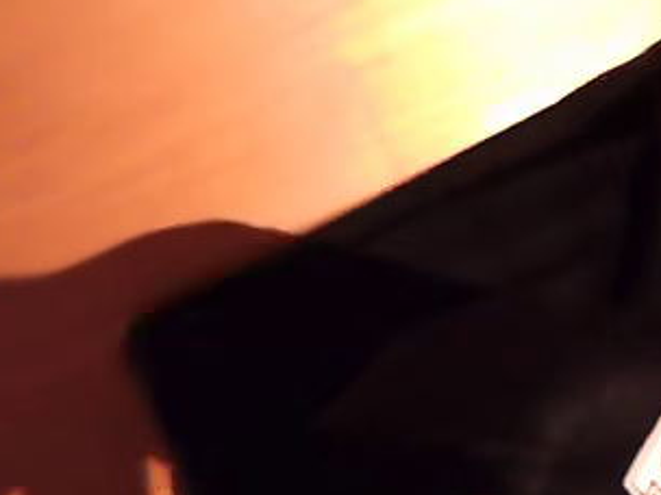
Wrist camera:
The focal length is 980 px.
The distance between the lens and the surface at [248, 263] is 25.6 centimeters.
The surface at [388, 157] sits 25.4 centimeters from the camera.
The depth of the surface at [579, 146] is 25.2 centimeters.
